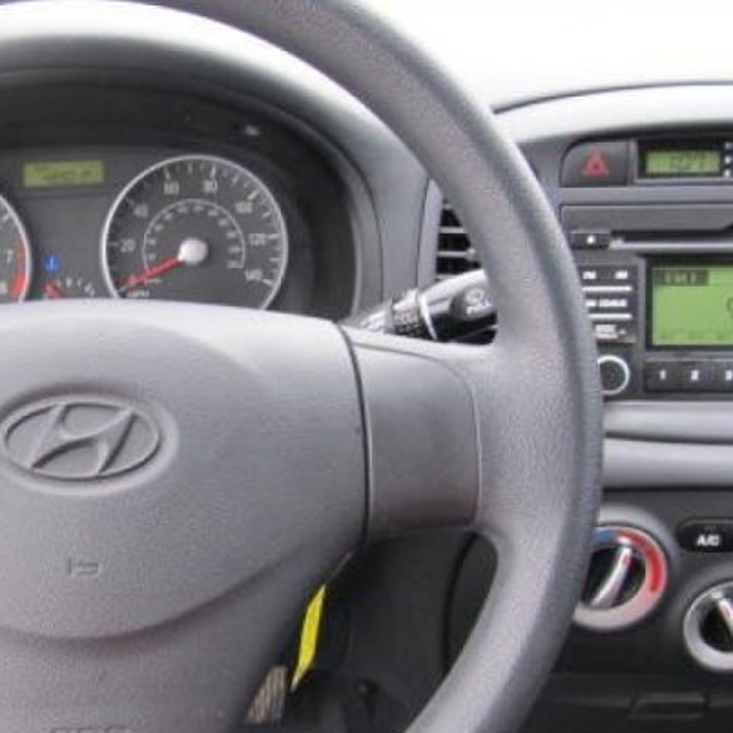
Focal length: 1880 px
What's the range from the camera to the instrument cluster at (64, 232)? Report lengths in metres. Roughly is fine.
In this image, the depth of the instrument cluster at (64, 232) is roughly 0.94 m.

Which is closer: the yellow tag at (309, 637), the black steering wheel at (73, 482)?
The nearer to the camera, of the yellow tag at (309, 637) and the black steering wheel at (73, 482), is the black steering wheel.

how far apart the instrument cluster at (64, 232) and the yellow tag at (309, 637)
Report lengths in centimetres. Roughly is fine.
Measured in 3D, the distance from the instrument cluster at (64, 232) to the yellow tag at (309, 637) is 23 cm.

